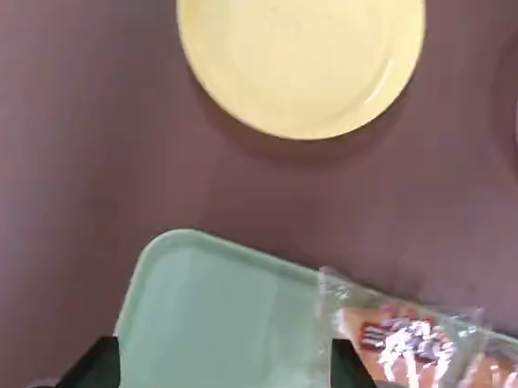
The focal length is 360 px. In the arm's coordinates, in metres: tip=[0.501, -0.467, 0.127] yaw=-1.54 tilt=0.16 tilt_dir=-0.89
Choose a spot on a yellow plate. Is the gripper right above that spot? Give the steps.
Yellow plate: at (305, 69)
Going straight down, the gripper lands at: (217, 287)
Gap right in the image ≈ 0.069 m
Gap up in the image ≈ 0.170 m
Image right, in the arm's axes = (cos(yaw), sin(yaw)) = (cos(-1.54), sin(-1.54)) = (0.031, -1.000)
Image up, in the arm's axes = (-sin(yaw), cos(yaw)) = (1.000, 0.031)
Move = gap right * image right + gap up * image up = 0.069 * (0.031, -1.000) + 0.170 * (1.000, 0.031) = (0.172, -0.064) m
Target = tip + move = (0.501, -0.467) + (0.172, -0.064) = (0.673, -0.531) m
Distance to move = sqrt(0.172^2 + (-0.064)^2) = 0.184 m
Lined up (within 0.02 m)? 0.184 >= 0.02, so no
